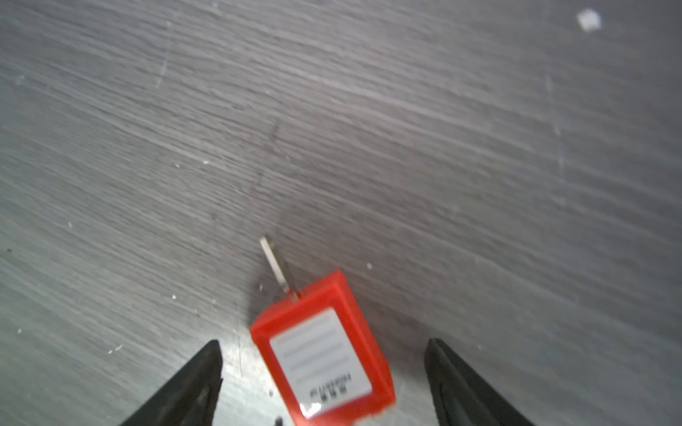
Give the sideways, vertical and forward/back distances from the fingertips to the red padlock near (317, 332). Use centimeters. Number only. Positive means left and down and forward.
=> [0.2, -1.4, -0.3]
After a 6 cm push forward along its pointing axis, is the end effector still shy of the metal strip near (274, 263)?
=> nope
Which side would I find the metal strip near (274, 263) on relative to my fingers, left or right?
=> left
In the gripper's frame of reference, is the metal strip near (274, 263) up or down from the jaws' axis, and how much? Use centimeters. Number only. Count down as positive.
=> -2.1
